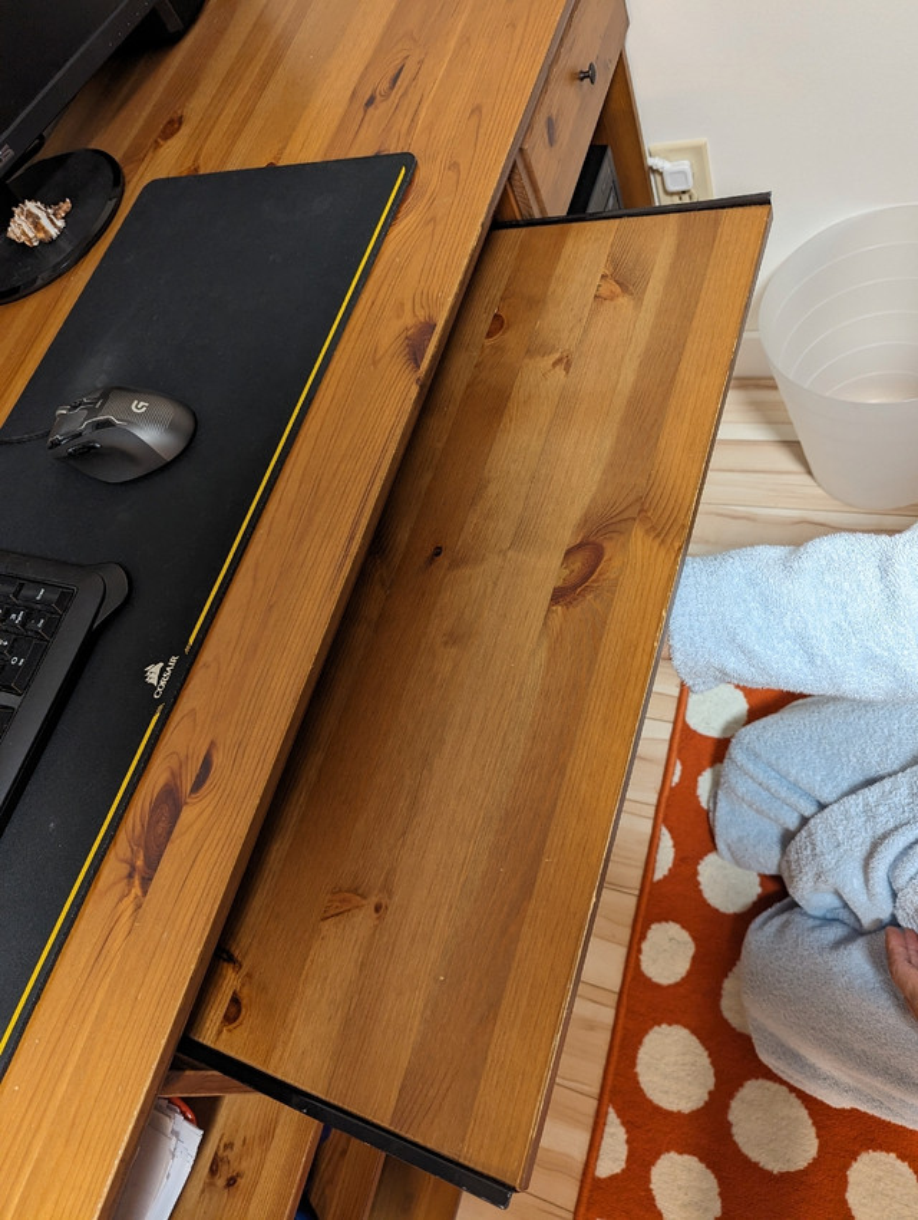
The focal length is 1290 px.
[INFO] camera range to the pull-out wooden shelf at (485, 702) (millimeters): 1019
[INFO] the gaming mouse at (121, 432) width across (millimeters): 78
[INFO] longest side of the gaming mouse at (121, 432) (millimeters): 121
